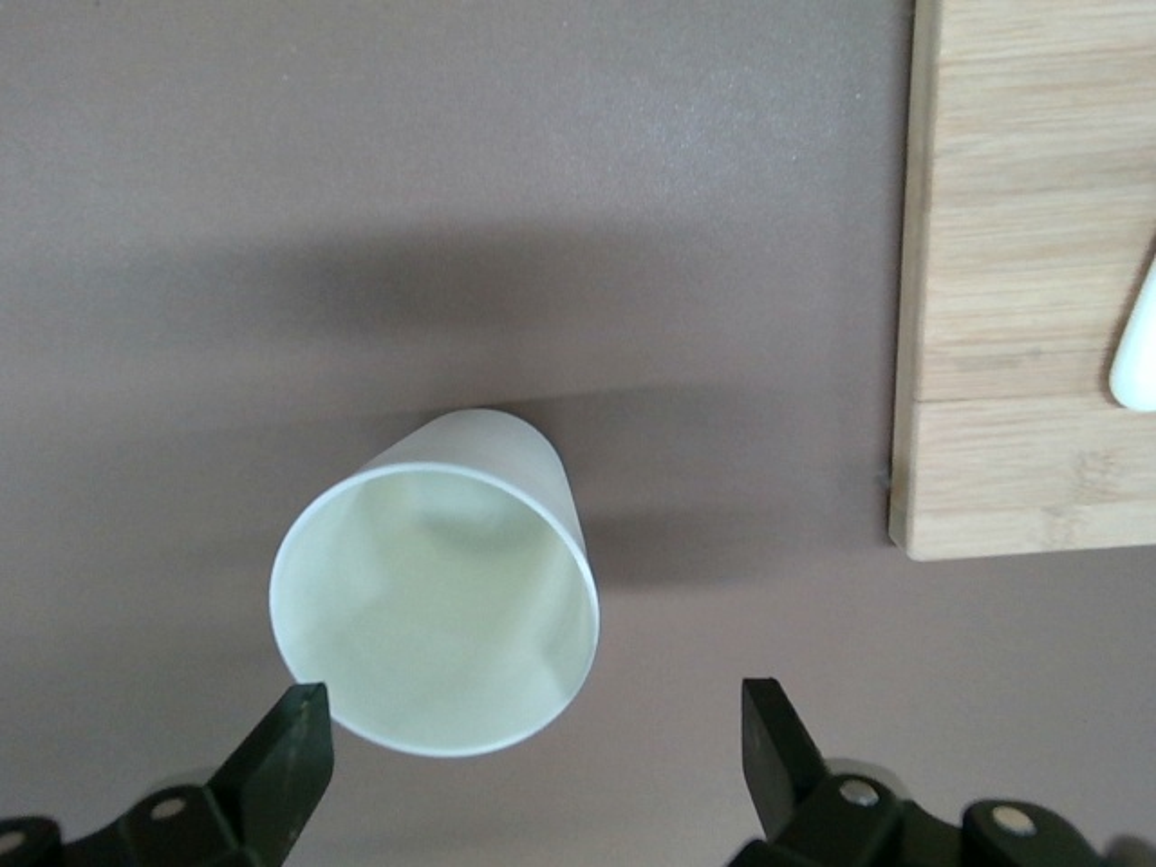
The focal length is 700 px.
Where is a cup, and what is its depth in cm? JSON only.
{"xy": [430, 587], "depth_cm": 21.7}
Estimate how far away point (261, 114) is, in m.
0.199
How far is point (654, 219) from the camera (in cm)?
20.9
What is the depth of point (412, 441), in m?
0.186
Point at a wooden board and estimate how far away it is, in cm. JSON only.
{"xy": [1030, 226], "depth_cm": 19.6}
